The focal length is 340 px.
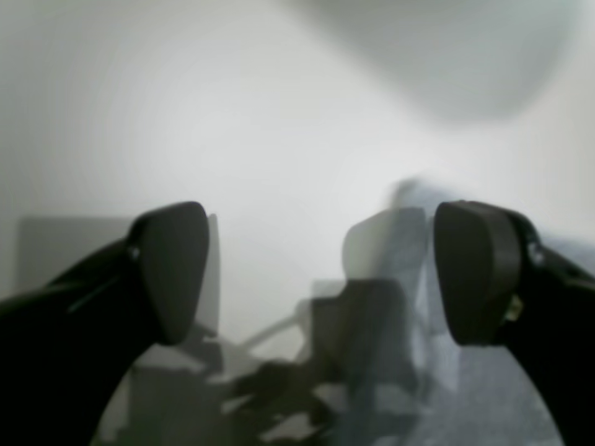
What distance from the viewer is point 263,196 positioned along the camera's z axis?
126 mm

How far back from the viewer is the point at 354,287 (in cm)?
12.6

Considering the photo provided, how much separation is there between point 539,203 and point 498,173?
2.1 centimetres

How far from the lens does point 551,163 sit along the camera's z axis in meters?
0.13

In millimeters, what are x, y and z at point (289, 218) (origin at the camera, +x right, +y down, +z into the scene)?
(-3, -2, 126)

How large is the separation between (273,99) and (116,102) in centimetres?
5.6

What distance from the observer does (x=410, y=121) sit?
0.13 m

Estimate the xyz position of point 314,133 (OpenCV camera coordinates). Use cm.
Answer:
(0.7, -3.4, 12.8)

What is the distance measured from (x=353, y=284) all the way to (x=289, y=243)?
0.03 meters

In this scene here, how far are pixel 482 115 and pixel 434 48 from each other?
0.03m

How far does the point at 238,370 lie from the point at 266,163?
0.251 ft

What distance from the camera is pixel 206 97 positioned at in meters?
0.13

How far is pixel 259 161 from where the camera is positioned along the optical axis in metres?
0.13

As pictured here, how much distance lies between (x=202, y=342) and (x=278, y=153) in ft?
0.24

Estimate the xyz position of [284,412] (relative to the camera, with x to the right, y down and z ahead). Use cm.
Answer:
(-0.4, 7.0, 12.4)

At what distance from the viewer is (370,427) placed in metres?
0.12

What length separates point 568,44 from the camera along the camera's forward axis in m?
0.13

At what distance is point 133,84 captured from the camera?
0.419 feet
